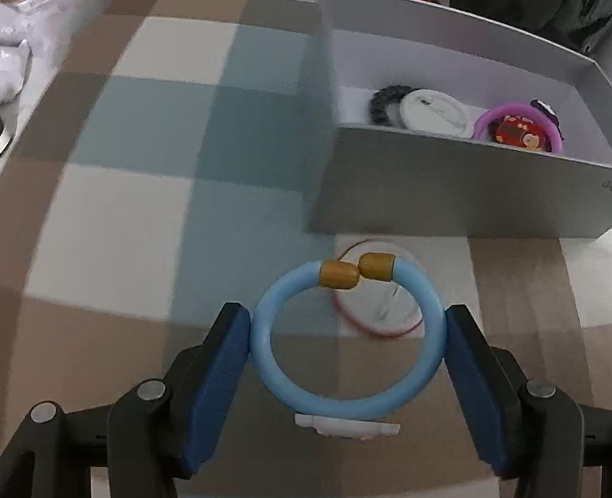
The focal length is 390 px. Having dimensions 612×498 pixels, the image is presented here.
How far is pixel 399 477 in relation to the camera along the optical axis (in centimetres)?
12.1

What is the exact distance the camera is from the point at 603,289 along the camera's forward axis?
6.76 inches

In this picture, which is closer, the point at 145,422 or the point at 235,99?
the point at 145,422

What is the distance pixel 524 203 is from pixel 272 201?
0.354 feet

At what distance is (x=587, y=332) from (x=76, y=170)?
0.258m

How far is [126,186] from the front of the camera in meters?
0.154

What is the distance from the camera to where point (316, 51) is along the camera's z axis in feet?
0.474

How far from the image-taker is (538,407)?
6.6 centimetres

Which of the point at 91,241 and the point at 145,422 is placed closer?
the point at 145,422

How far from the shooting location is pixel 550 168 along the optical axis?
123mm

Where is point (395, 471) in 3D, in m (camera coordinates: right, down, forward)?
(0.030, 0.081, 0.122)

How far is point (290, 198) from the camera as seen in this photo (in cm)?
16.6

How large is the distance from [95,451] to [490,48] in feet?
0.778

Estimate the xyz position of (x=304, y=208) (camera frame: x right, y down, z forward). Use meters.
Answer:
(-0.001, -0.017, 0.162)

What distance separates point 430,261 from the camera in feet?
0.536

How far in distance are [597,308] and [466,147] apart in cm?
13.4

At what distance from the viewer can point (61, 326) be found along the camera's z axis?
0.124m

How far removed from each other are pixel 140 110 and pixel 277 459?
165 millimetres

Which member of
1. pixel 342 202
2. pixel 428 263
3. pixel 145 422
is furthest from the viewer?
pixel 428 263

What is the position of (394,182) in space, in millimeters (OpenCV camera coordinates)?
(30, -23, 130)

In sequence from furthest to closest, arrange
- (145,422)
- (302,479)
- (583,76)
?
(583,76) → (302,479) → (145,422)

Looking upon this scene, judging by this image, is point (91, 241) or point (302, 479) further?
point (91, 241)

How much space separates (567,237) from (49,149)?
0.273m
